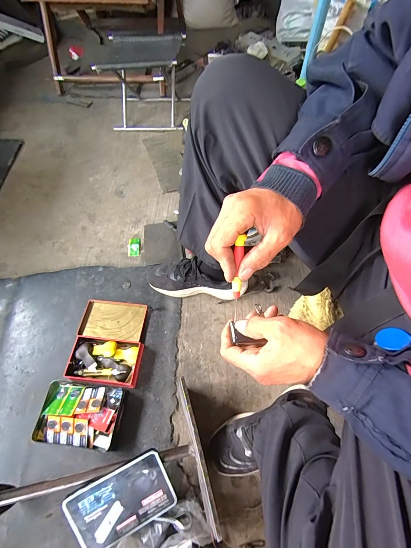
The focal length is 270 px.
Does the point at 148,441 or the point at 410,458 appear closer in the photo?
the point at 410,458

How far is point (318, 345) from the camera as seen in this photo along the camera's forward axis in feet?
0.869

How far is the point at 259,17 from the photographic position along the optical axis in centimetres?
128.1

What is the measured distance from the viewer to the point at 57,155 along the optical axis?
96.4cm

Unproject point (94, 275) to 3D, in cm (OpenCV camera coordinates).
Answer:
(-30.7, 0.5, 73.5)

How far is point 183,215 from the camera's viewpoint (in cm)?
57.7

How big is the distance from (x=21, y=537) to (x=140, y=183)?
0.913 metres

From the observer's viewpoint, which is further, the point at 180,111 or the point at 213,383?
the point at 180,111

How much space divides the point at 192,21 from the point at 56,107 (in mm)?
741

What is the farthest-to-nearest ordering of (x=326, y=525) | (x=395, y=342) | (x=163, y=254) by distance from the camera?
(x=163, y=254)
(x=395, y=342)
(x=326, y=525)

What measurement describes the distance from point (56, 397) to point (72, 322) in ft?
0.580

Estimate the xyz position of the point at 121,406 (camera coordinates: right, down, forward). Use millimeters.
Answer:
(-177, 279, 559)

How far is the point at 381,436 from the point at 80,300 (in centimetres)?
67.9

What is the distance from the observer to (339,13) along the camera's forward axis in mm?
741

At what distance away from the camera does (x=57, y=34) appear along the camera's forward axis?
1085 mm

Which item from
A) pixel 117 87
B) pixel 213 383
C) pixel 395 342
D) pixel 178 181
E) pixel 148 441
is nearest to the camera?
pixel 395 342

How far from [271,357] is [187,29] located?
5.111ft

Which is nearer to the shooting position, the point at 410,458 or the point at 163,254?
the point at 410,458

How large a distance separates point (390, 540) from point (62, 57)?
154.3cm

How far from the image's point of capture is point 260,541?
0.467 m

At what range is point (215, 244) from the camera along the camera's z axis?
275mm

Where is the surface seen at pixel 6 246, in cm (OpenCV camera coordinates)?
(-57.7, -7.9, 76.9)

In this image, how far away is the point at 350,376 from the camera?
24.7 cm
